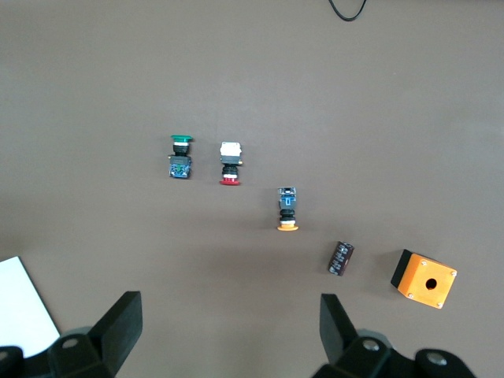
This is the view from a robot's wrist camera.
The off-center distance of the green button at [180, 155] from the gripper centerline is 12.2 cm left.
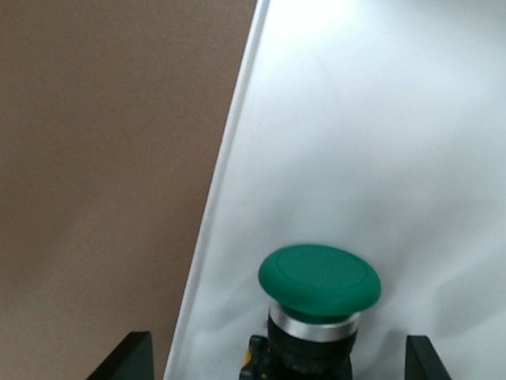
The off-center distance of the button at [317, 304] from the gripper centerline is 1.3 cm right.
